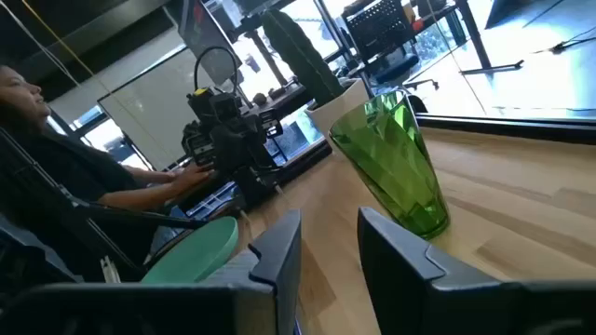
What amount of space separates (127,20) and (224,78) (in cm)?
215.0

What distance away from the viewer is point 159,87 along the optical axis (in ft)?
9.30

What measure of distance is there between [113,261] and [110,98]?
2.58 metres

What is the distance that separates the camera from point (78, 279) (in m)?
0.71

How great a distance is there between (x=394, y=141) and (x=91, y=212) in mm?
702

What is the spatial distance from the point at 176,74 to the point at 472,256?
305.3cm

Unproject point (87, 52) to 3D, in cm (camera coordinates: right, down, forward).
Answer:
(-197.9, -106.8, 275.0)

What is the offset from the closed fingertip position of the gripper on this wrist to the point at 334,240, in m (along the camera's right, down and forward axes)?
(0.036, 0.087, 0.337)

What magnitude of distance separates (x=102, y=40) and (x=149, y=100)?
66.4 centimetres

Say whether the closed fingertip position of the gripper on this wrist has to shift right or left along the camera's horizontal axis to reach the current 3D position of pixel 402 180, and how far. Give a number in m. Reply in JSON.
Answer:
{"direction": "right", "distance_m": 0.093}

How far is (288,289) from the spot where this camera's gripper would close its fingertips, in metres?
0.04

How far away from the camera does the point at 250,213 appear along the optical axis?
741 mm

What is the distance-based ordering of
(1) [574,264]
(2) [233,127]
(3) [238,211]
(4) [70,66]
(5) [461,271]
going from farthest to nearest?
(4) [70,66], (3) [238,211], (2) [233,127], (1) [574,264], (5) [461,271]

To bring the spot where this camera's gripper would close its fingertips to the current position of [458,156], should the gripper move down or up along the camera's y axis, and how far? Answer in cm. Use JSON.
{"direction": "up", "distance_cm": 3.7}

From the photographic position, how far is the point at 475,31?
3175 millimetres

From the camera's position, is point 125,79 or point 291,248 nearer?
point 291,248

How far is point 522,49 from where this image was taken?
2.88m

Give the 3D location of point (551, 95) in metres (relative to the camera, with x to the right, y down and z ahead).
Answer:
(1.664, -0.493, 2.009)

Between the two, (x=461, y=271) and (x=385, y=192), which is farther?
(x=385, y=192)

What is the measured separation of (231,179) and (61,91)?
9.839 ft

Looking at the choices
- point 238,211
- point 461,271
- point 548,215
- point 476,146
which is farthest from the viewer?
point 238,211

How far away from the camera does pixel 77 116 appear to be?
9.437ft

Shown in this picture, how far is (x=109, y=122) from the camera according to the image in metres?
2.96

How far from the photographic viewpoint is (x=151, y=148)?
2.95 m

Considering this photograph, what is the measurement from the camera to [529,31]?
10.593ft

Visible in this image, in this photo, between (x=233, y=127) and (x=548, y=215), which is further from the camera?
(x=233, y=127)

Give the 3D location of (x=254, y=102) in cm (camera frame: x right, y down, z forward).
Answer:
(-23.7, -32.5, 149.2)
